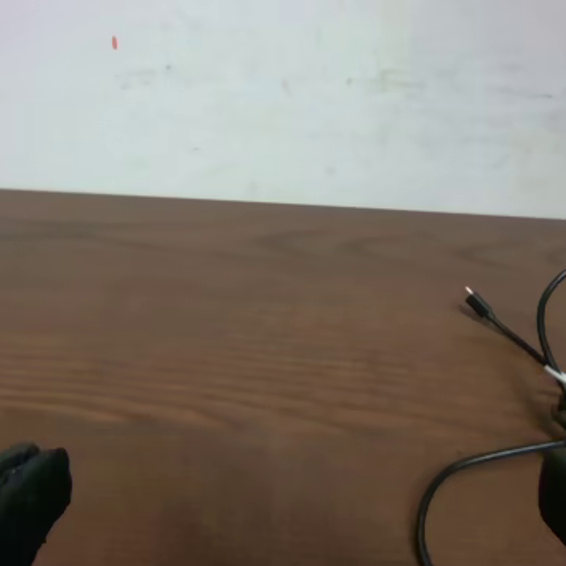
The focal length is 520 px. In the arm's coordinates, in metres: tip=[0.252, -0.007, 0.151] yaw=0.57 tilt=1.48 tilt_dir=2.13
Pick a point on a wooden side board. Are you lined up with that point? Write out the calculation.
Wooden side board: at (228, 343)
Going straight down, the gripper lands: below the picture
Error right in the picture ≈ -0.049 m
Error up in the picture ≈ 0.246 m
Picture right, in the arm's axes = (cos(yaw), sin(yaw)) = (cos(0.57), sin(0.57)) = (0.842, 0.540)
Picture up, in the arm's axes = (-sin(yaw), cos(yaw)) = (-0.540, 0.842)
Move = error right × picture right + error up × picture up = -0.049 × (0.842, 0.540) + 0.246 × (-0.540, 0.842) = (-0.174, 0.181) m
Target = tip + move = (0.252, -0.007) + (-0.174, 0.181) = (0.078, 0.174) m
Distance to move = √((-0.174)² + 0.181²) = 0.251 m
Lined up (within 0.02 m)? 0.251 ≥ 0.02, so no
